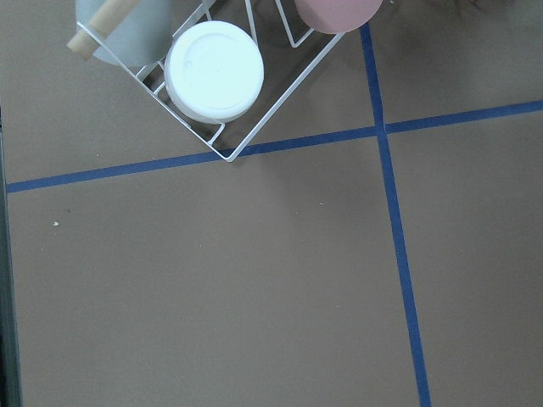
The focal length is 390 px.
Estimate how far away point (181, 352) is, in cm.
38.9
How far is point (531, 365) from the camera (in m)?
0.356
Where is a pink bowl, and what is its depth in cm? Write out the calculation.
Position in the image: (327, 16)
Edges: (301, 16), (371, 16)
Apparent span = 371 - 301 = 70 px
True span: about 5.8 cm
Distance = focal length * true span / apparent span = 390 * 5.8 / 70 = 32.3 cm
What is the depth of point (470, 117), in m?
0.377
